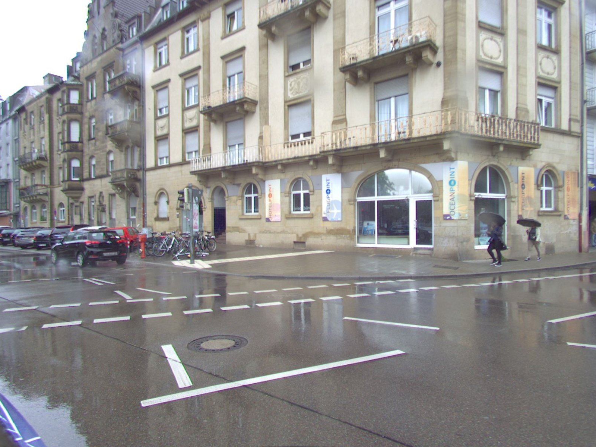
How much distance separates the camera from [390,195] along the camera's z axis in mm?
16204

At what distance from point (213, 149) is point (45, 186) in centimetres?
2761

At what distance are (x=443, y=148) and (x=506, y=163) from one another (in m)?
3.17

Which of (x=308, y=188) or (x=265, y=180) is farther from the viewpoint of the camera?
(x=265, y=180)

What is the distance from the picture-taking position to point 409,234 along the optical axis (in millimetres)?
18631

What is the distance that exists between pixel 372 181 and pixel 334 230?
2.84 m

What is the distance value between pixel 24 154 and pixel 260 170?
138 feet

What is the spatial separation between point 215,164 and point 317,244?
9.13 m

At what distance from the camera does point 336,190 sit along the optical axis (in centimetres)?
1767

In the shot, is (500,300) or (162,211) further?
(162,211)

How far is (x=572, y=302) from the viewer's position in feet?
57.5

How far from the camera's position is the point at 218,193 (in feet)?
78.9

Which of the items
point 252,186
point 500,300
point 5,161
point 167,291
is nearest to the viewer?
point 500,300

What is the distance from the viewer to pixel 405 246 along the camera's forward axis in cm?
1584

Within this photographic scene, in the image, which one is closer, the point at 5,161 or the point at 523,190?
the point at 523,190

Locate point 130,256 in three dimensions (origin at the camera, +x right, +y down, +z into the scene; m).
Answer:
(-6.41, 1.21, 14.21)

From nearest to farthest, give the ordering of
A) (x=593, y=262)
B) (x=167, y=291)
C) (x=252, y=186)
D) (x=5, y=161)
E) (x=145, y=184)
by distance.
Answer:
(x=593, y=262) → (x=252, y=186) → (x=167, y=291) → (x=145, y=184) → (x=5, y=161)

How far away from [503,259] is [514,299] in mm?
3333

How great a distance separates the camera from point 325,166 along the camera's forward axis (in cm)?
1804

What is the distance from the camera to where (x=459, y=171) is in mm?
14288

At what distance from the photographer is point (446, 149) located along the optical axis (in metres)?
14.2

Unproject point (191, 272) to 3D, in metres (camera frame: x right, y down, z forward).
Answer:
(-3.71, 1.65, 12.89)

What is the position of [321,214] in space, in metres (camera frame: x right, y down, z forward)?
(1.13, -0.45, 18.26)
